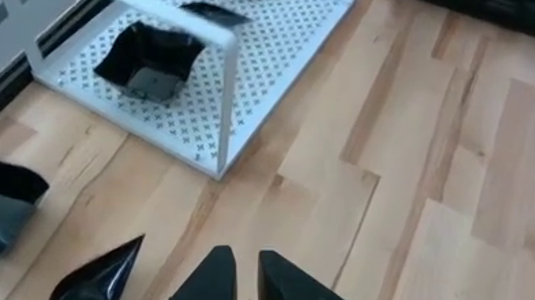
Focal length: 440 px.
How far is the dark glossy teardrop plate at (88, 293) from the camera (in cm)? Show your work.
True size ~ 4.1 cm
Edge pixels: (73, 272), (120, 296)
Apparent size = sqrt((120 - 73)**2 + (296 - 272)**2) = 53 px
Depth = focal length * true size / apparent size = 440 * 4.1 / 53 = 34.0 cm
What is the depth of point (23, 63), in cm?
45.2
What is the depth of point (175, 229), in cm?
37.9
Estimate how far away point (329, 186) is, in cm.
40.5
